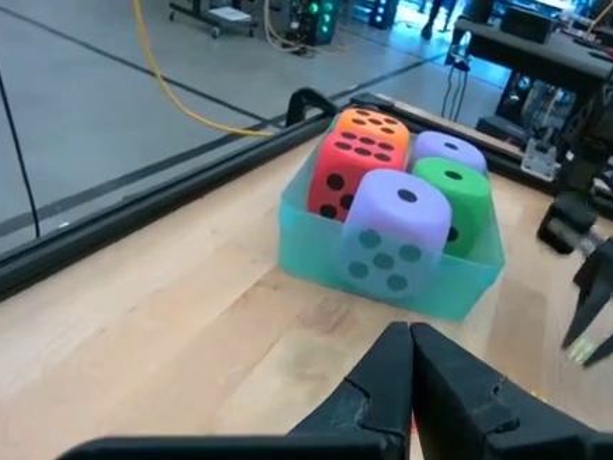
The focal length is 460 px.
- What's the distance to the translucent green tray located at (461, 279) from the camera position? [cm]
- approximately 35.0 centimeters
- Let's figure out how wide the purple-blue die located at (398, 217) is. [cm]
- approximately 7.4 centimeters
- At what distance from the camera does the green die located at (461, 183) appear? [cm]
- approximately 41.8 centimeters
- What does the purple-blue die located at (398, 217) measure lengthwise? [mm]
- approximately 106 millimeters
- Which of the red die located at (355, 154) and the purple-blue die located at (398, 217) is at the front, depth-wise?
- the purple-blue die
